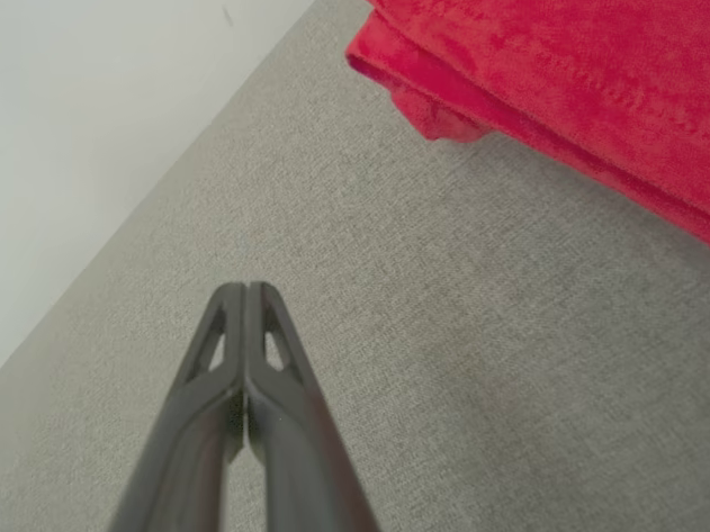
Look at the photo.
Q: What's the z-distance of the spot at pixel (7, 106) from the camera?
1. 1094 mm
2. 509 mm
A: 2
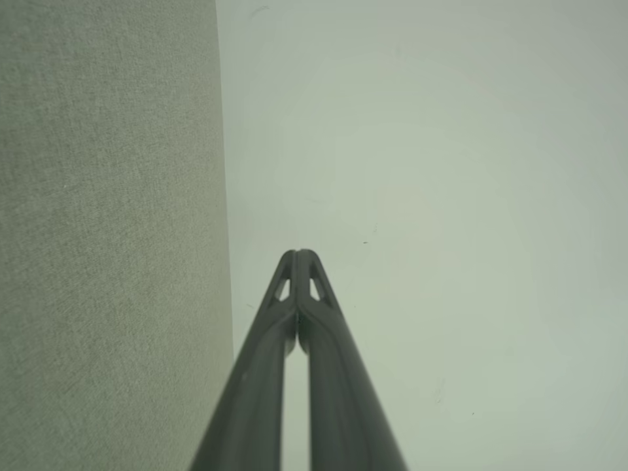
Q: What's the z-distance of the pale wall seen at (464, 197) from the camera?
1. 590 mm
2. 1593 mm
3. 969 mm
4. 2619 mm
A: 1
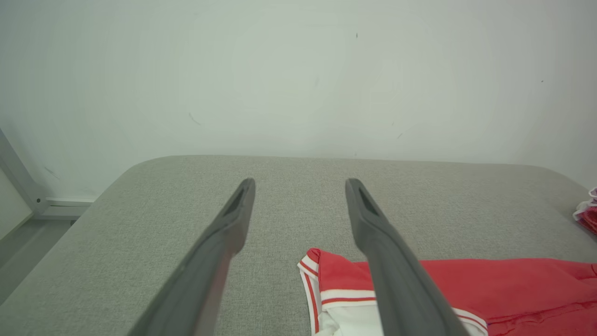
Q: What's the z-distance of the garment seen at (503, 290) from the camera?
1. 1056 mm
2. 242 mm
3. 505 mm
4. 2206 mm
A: 2
